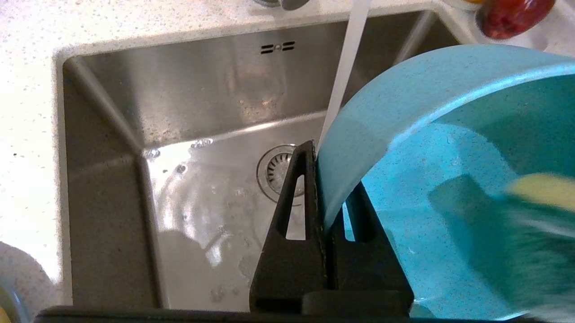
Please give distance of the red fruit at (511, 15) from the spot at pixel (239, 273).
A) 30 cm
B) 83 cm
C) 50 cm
C)
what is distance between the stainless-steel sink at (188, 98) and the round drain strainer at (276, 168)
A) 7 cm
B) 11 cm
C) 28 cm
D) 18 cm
D)
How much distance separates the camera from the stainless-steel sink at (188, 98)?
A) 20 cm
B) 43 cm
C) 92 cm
B)
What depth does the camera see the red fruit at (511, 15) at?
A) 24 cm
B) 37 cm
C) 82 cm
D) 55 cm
B)
